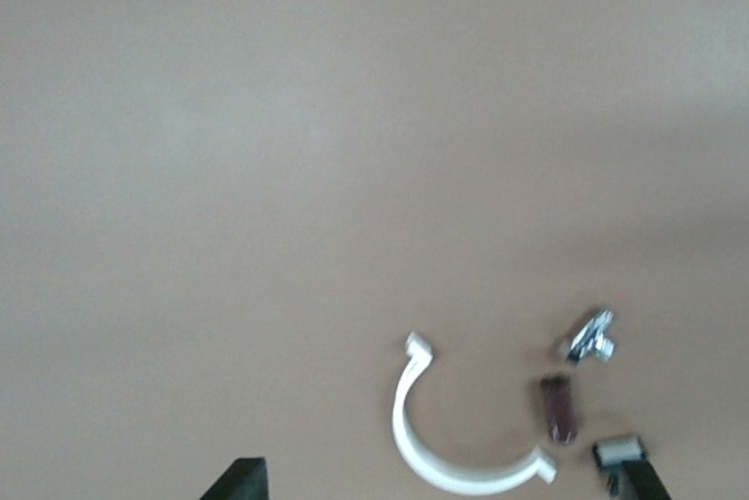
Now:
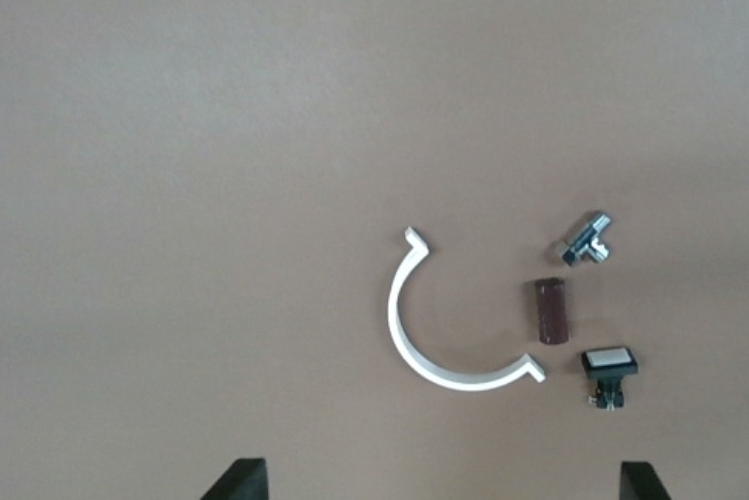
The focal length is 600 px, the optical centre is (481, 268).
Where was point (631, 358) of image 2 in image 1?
[642, 447]
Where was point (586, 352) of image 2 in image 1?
[596, 443]
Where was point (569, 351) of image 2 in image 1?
[579, 443]
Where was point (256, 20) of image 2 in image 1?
[246, 143]
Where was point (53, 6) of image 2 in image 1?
[45, 143]
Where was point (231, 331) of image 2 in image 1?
[239, 443]
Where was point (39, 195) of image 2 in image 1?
[40, 323]
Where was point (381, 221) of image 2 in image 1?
[382, 328]
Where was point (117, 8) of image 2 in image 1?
[108, 140]
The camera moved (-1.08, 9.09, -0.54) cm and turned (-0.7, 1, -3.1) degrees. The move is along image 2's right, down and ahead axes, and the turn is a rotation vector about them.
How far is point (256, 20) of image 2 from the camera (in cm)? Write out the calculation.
Match in image 1: (246, 143)
Lens distortion: small
Corrected for the turn = (246, 143) rotated by (0.7, -1, 3.1) degrees = (241, 121)
Parallax in y = 121 - 20 = 101 px
Pixels from centre = 121 - 268 = -147 px
Depth = (focal length · move down - pixels from centre · move ahead) / parallax = (600 · 9.09 - (-147) · (-0.54)) / 101 = (5454 - 79.38) / 101 = 5374.62 / 101 = 53.2 cm
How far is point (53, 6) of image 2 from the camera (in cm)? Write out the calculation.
Match in image 1: (45, 143)
Lens distortion: small
Corrected for the turn = (45, 143) rotated by (0.7, -1, 3.1) degrees = (35, 110)
Parallax in y = 110 - 6 = 104 px
Pixels from centre = 110 - 268 = -158 px
Depth = (focal length · move down - pixels from centre · move ahead) / parallax = (600 · 9.09 - (-158) · (-0.54)) / 104 = (5454 - 85.32) / 104 = 5368.68 / 104 = 51.6 cm
